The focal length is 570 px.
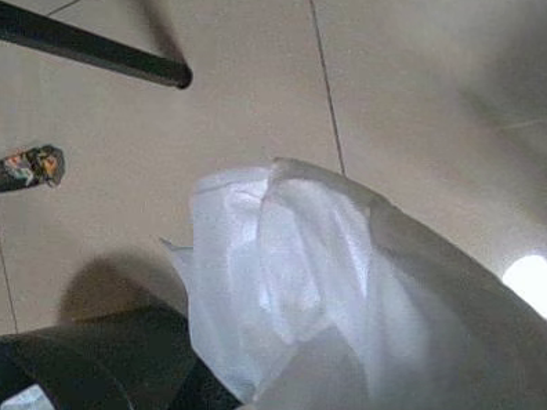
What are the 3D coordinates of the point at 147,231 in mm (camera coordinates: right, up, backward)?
(-163, -35, -732)

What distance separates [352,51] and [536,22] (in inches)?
6.91

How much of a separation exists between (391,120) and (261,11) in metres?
0.193

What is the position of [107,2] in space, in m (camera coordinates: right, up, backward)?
(-0.209, 0.255, -0.731)

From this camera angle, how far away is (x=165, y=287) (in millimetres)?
724

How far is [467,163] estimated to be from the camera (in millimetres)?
553

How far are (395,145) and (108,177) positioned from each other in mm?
386

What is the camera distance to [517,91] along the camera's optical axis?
1.738 feet

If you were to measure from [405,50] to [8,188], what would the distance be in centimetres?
59.4

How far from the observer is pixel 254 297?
9.6 cm

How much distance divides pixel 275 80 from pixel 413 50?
0.154 meters

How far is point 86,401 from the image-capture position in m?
0.517

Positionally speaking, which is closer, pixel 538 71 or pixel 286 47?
pixel 538 71

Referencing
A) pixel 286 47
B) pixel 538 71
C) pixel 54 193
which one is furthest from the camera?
pixel 54 193

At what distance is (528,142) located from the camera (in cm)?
52.8

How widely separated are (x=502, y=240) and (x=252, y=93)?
1.029 feet

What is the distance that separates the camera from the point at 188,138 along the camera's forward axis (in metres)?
0.692

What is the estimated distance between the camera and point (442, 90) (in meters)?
0.559

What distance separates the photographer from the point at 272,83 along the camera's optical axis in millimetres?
637

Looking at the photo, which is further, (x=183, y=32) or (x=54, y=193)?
(x=54, y=193)

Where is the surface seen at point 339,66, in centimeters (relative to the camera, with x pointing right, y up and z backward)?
(7.0, 14.5, -60.3)

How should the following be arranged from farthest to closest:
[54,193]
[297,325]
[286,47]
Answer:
[54,193] → [286,47] → [297,325]

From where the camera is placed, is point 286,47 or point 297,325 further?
point 286,47
